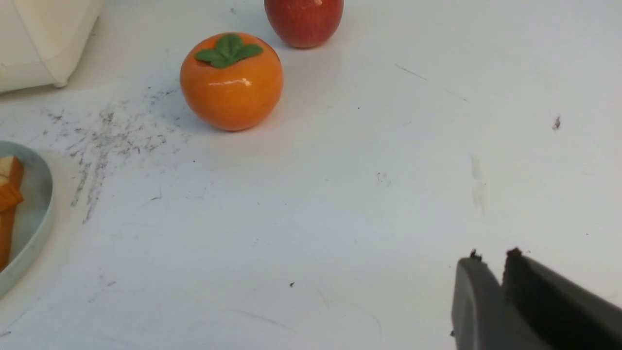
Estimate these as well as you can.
pixel of the plate	x=29, y=228
the spot at x=606, y=203 z distance from camera (inches)	11.4
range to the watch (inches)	not in the image
